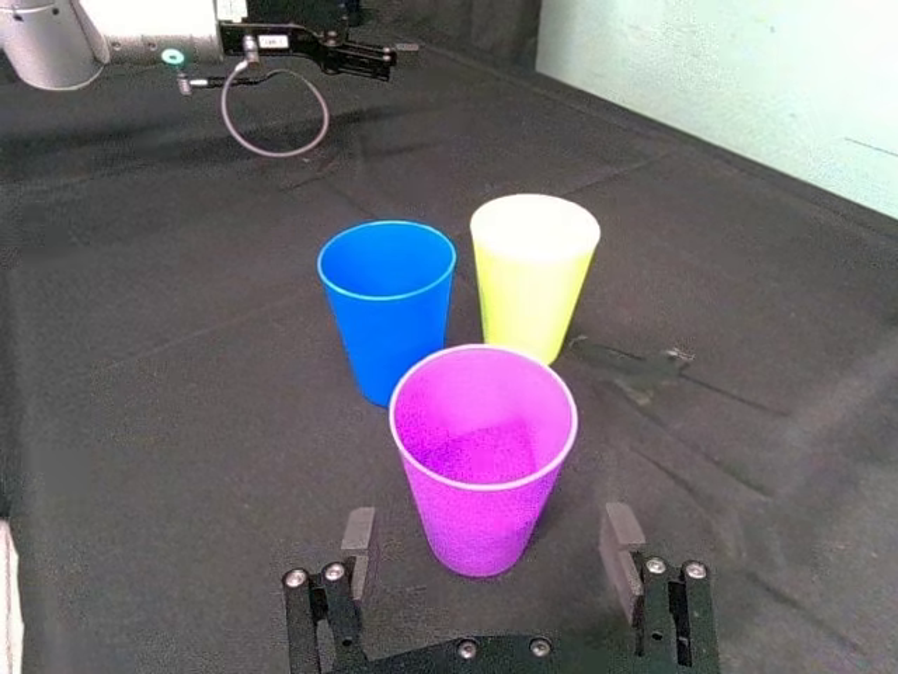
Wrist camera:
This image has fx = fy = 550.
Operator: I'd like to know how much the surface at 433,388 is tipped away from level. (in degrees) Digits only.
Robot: 87
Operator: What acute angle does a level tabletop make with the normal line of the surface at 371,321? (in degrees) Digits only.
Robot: 8
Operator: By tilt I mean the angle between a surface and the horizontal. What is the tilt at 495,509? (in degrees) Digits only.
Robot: 82
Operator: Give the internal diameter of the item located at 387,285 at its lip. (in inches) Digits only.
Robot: 2.4
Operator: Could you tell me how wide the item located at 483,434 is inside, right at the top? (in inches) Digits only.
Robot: 2.4
